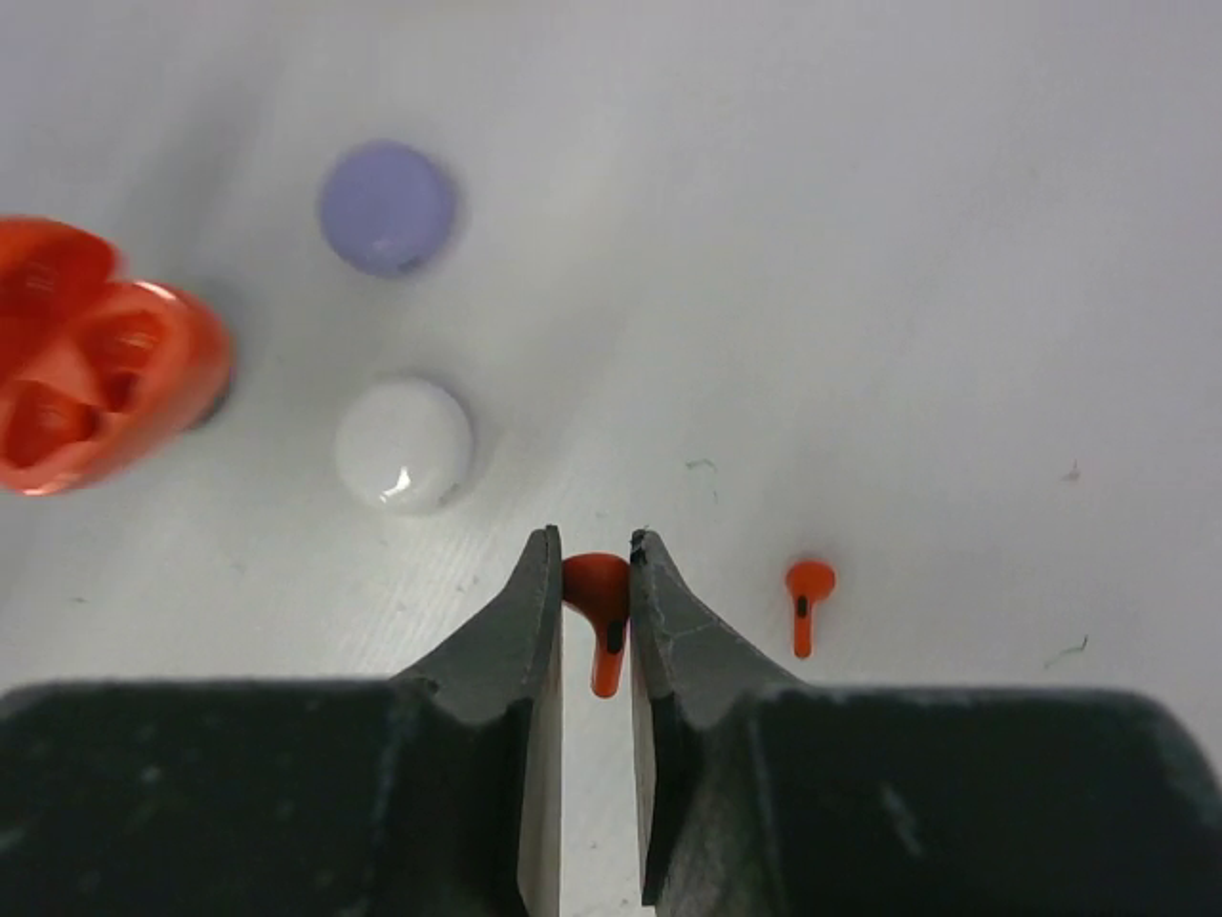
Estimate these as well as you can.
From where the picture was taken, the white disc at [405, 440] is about 0.257 m away.
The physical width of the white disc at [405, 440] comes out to 0.048 m.
